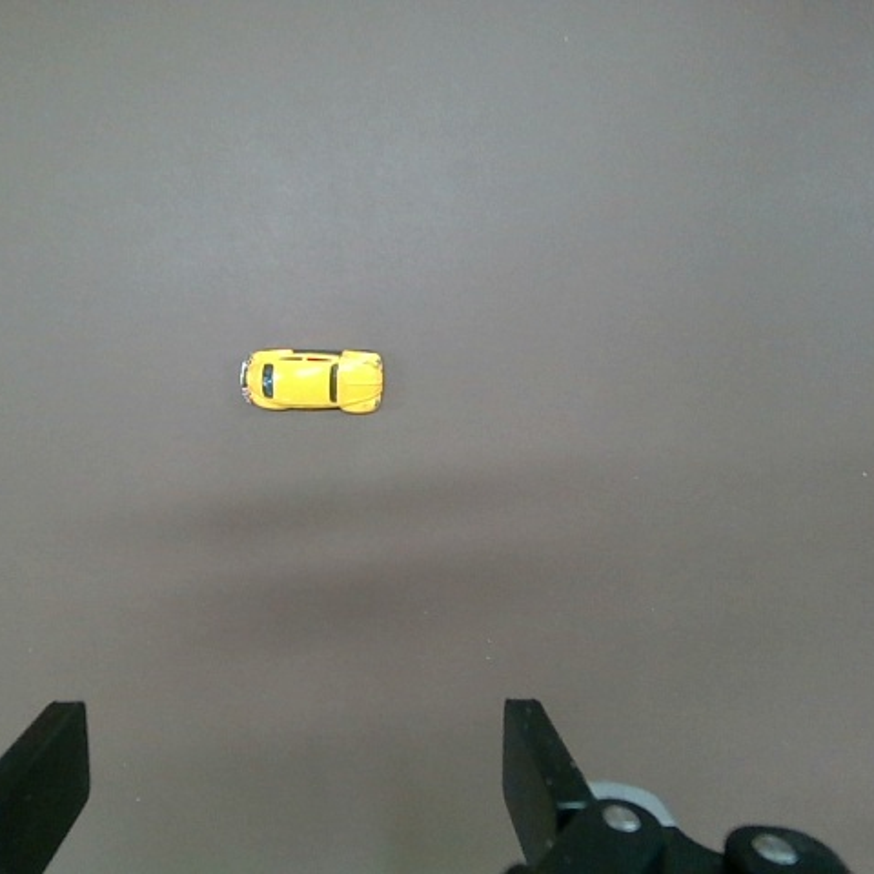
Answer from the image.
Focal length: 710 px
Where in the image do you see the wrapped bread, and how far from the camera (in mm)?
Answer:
I can't tell, because I don't see any wrapped bread.
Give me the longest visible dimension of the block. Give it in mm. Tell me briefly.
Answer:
I don't see any block in this image.
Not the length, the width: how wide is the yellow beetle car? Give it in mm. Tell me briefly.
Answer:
For the yellow beetle car, the width is 46 mm.
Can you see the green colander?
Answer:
no
